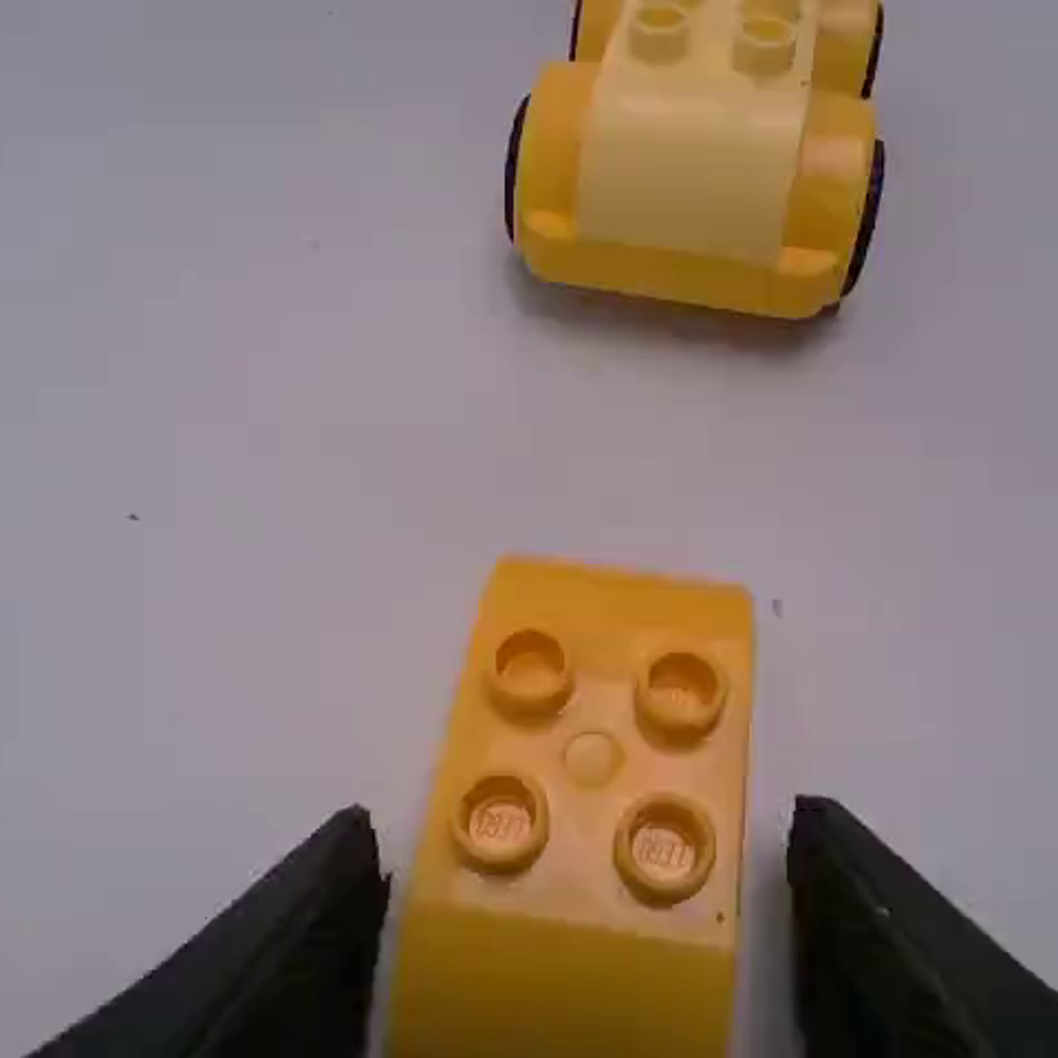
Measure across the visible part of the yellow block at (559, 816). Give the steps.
Physical size: about 3.0 cm
Edges: (429, 806), (741, 830)
Size in the image = sqrt((741 - 429)^2 + (830 - 806)^2) = 313 px
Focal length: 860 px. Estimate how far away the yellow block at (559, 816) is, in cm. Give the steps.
Distance from the camera = focal length * physical size / size in the image = 860 * 3.0 / 313 = 8.2 cm
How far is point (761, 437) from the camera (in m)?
0.139
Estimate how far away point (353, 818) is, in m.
0.086
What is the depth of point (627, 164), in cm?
13.0
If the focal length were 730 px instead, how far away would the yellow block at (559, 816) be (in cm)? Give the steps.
Distance from the camera = focal length * physical size / size in the image = 730 * 3.0 / 313 = 7.0 cm
